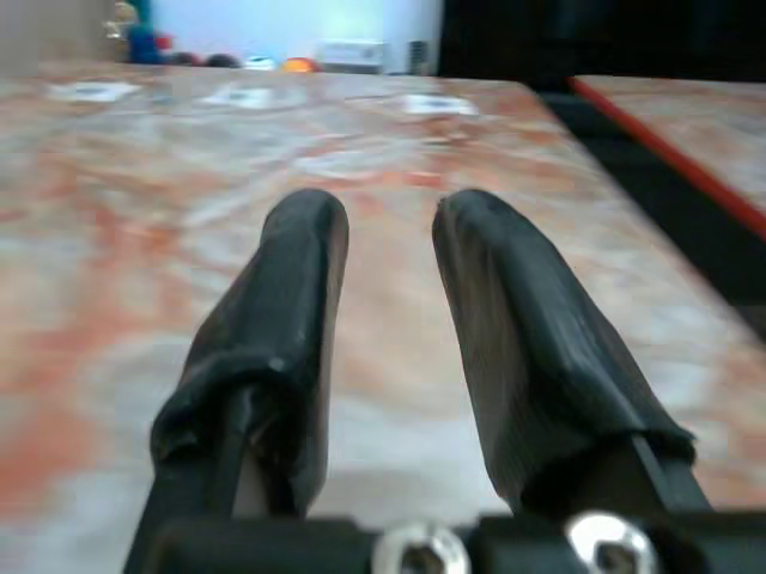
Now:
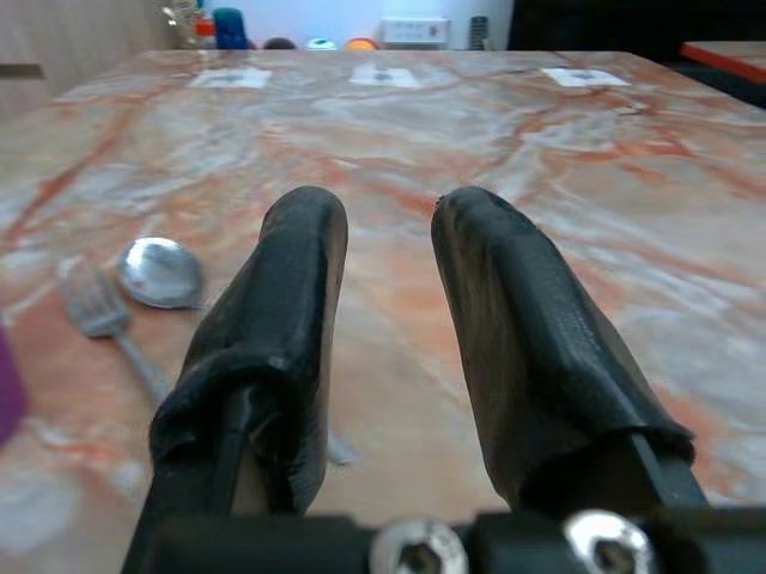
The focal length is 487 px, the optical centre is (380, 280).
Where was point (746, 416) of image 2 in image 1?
[125, 470]
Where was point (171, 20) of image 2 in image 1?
[113, 33]
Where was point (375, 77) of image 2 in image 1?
[233, 97]
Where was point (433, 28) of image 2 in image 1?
[370, 50]
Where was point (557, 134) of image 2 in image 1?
[331, 164]
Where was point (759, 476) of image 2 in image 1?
[51, 534]
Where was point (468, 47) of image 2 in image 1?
[406, 70]
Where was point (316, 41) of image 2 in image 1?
[254, 58]
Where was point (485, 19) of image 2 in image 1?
[422, 44]
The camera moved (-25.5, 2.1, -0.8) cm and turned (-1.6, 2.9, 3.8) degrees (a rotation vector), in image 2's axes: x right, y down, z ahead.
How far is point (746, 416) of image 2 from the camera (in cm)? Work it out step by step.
In image 1: (125, 470)
Lens distortion: small
With the camera's turn undone = (125, 470) rotated by (1.6, -2.9, -3.8) degrees = (109, 477)
Disparity in x = 109 - 746 = -637 px
Pixels from centre = 109 - 380 = -271 px
Depth = (focal length * move right - pixels from centre * move ahead) / disparity = (487 * (-25.5) - (-271) * (-0.8)) / (-637) = (-12418.5 - 216.8) / (-637) = -12635.3 / (-637) = 19.8 cm
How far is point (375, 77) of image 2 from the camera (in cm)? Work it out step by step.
In image 1: (233, 97)
Lens distortion: small
With the camera's turn undone = (233, 97) rotated by (1.6, -2.9, -3.8) degrees = (191, 89)
Disparity in x = 191 - 375 = -184 px
Pixels from centre = 191 - 380 = -189 px
Depth = (focal length * move right - pixels from centre * move ahead) / disparity = (487 * (-25.5) - (-189) * (-0.8)) / (-184) = (-12418.5 - 151.2) / (-184) = -12569.7 / (-184) = 68.3 cm
